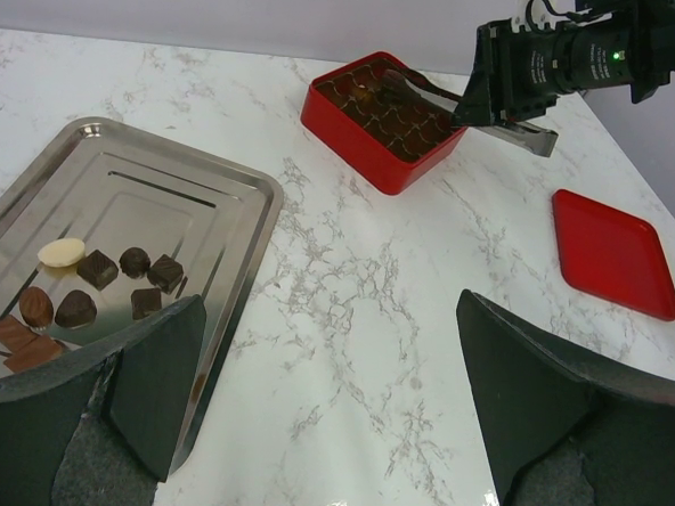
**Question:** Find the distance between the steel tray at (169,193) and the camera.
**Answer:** around 50.1 centimeters

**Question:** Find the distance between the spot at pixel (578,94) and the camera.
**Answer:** around 92.6 centimeters

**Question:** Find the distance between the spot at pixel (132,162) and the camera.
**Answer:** around 50.9 centimeters

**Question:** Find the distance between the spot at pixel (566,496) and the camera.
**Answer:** around 8.2 centimeters

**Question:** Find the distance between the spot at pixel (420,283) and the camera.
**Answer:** around 53.4 centimeters

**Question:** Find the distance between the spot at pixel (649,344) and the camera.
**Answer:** around 58.8 centimeters

